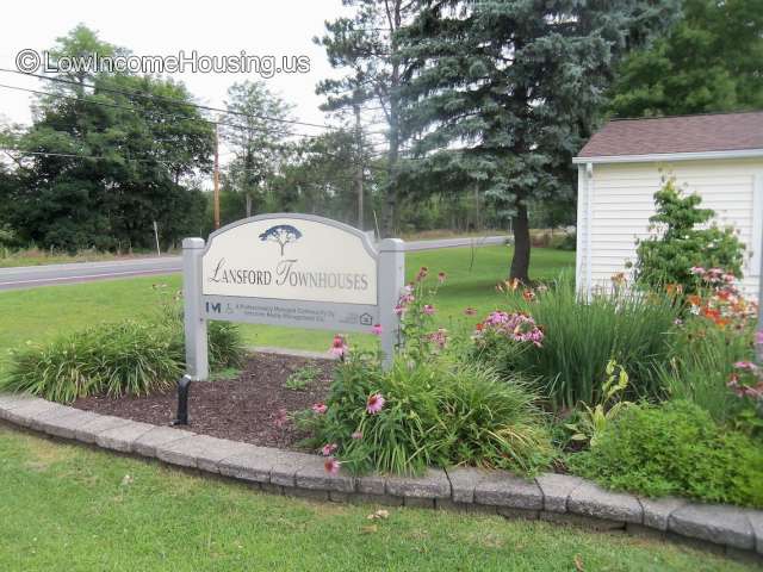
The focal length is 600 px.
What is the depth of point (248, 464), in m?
3.082
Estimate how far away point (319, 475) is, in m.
2.912
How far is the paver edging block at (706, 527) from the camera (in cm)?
237.9
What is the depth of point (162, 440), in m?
3.467
